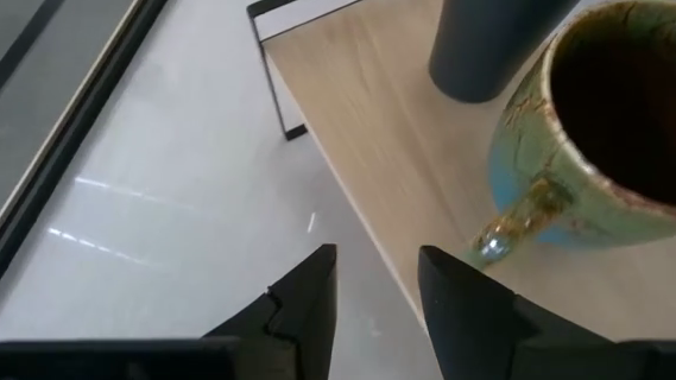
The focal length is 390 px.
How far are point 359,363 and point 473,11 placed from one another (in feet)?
0.981

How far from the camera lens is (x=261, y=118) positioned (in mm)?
439

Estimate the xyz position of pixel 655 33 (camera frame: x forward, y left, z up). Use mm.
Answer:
(170, -143, 71)

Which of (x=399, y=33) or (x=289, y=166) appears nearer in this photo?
(x=399, y=33)

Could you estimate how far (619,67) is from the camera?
18.8 centimetres

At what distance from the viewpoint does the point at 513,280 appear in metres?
0.233

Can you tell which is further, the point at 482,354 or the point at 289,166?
the point at 289,166

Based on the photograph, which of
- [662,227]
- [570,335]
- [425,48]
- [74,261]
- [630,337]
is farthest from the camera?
[74,261]

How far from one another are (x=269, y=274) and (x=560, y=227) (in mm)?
275

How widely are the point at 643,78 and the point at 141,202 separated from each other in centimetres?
42.4

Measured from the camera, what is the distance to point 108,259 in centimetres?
38.5

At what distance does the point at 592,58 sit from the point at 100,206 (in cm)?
44.0

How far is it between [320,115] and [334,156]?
0.033 metres

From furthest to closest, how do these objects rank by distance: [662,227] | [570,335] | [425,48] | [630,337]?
[425,48] > [630,337] > [662,227] > [570,335]

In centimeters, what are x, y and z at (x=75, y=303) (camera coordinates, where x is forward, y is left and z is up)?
(37.1, 25.3, -11.0)

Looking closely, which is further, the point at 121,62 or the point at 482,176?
the point at 121,62

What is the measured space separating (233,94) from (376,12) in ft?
0.699

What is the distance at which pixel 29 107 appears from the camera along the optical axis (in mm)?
1399

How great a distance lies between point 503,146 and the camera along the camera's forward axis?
7.28 inches

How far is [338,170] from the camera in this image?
0.845 ft

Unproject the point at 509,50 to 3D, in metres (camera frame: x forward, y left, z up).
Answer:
(0.218, -0.098, 0.080)

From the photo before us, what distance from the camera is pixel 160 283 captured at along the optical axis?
0.377m

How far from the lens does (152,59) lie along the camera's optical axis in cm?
46.4
